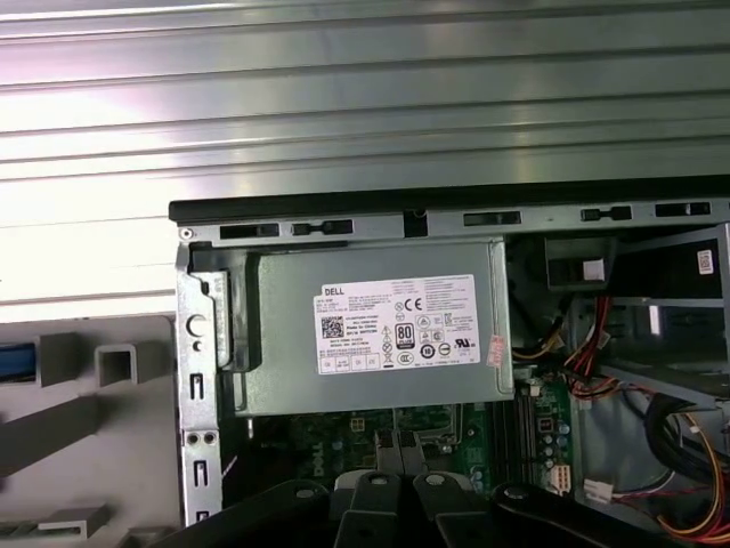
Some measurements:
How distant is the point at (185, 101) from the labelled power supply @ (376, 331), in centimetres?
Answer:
28.7
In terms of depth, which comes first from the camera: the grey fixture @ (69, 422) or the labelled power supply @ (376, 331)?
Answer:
labelled power supply
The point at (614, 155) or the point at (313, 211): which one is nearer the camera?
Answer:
point at (313, 211)
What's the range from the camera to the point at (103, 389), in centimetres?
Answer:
36.2
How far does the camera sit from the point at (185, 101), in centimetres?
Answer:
37.9
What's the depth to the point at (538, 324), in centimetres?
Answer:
36.7
